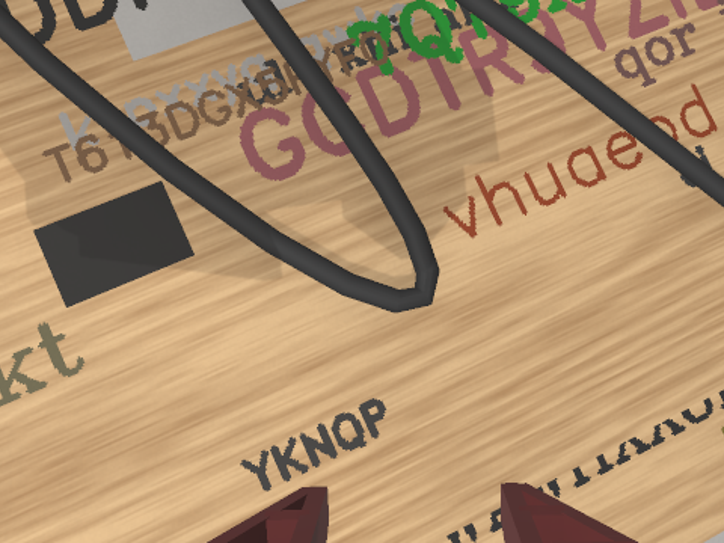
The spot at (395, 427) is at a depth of 20.1 cm.
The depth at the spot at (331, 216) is 20.8 cm.
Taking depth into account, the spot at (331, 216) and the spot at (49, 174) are 6.3 cm apart.
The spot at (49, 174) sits 20.1 cm from the camera.
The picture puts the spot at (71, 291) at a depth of 19.7 cm.
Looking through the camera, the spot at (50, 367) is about 19.4 cm away.
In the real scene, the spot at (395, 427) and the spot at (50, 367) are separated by 7.6 cm, point to point.
